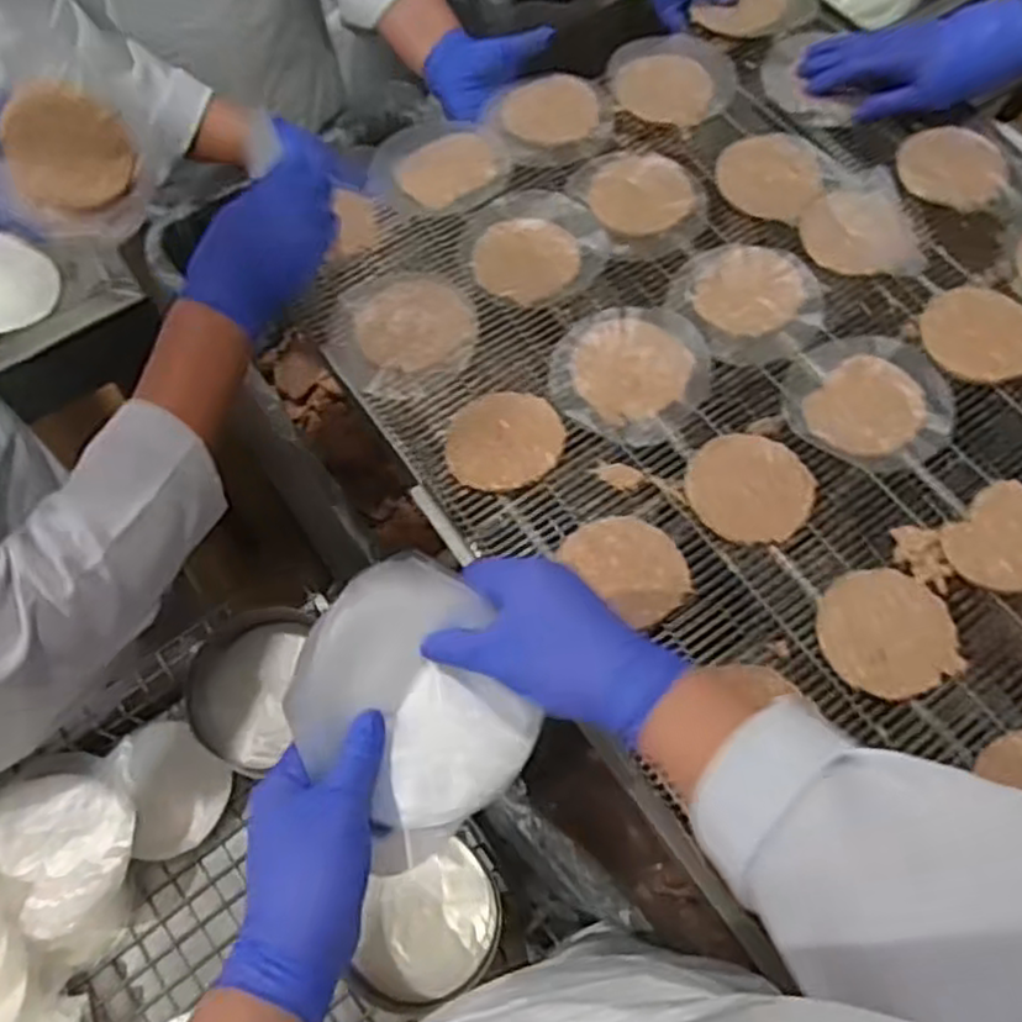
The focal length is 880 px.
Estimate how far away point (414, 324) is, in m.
0.69
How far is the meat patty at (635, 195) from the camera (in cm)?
75.7
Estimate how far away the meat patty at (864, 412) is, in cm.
65.4
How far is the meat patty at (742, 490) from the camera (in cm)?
62.8
